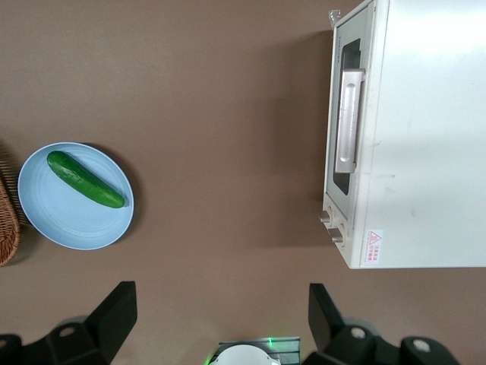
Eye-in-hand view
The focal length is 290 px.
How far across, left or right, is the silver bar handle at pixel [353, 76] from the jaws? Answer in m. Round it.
It's 0.14 metres to the right.
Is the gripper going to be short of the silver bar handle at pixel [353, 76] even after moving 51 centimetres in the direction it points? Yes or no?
no
